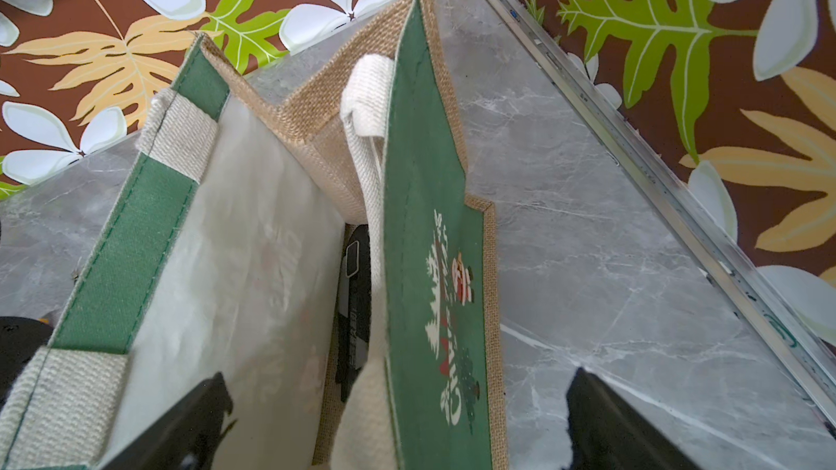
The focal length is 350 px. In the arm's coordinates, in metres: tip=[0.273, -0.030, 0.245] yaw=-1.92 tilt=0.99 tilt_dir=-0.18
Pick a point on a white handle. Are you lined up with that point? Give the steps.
White handle: pixel (366, 103)
Where the gripper would land, going straight down: (462, 404)
Offset right in the image ≈ -0.010 m
Offset up in the image ≈ 0.101 m
Image right, in the arm's axes = (cos(yaw), sin(yaw)) = (cos(-1.92), sin(-1.92)) = (-0.342, -0.940)
Image up, in the arm's axes = (-sin(yaw), cos(yaw)) = (0.940, -0.342)
Move = offset right × image right + offset up × image up = -0.010 × (-0.342, -0.940) + 0.101 × (0.940, -0.342) = (0.098, -0.025) m
New position = tip + move = (0.273, -0.030) + (0.098, -0.025) = (0.371, -0.055) m
Length of the move = √(0.098² + (-0.025)²) = 0.101 m
Lined up (within 0.02 m)? 0.101 ≥ 0.02, so no
